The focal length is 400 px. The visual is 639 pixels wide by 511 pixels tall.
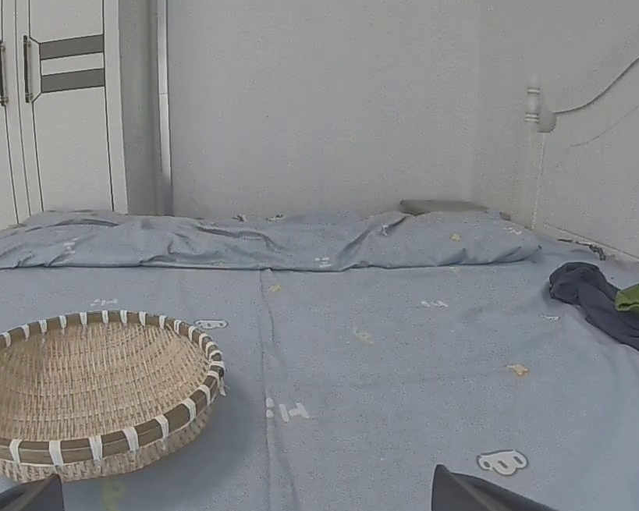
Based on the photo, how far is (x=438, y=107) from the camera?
1.972 metres

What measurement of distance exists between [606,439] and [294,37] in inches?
74.10

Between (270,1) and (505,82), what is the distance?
1.121 m

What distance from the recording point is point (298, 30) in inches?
69.28

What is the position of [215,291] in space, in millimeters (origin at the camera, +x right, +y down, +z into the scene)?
(-195, 67, 745)

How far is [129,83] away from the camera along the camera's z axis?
52.46 inches

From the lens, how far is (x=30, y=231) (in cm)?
95.3

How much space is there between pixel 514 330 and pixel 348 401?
36.2 centimetres

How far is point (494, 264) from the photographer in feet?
3.385

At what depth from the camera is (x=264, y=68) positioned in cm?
177.3

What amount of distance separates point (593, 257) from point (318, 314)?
0.959 m

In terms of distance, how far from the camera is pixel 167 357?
0.446m

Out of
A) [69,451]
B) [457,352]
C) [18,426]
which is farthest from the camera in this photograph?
[457,352]

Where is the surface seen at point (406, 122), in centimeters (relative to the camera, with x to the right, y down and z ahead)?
(43.4, -65.2, 196.0)

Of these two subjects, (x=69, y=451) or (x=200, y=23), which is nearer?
(x=69, y=451)

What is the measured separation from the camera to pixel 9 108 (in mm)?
1134

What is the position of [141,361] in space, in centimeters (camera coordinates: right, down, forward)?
(-21.3, 12.9, 44.8)

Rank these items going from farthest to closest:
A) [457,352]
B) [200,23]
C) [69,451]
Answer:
[200,23]
[457,352]
[69,451]

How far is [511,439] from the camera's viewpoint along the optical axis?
39.1cm

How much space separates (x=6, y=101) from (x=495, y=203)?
2093 mm

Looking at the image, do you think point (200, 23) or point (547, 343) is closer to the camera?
point (547, 343)

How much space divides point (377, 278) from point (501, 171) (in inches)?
50.57

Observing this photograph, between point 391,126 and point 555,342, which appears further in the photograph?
point 391,126
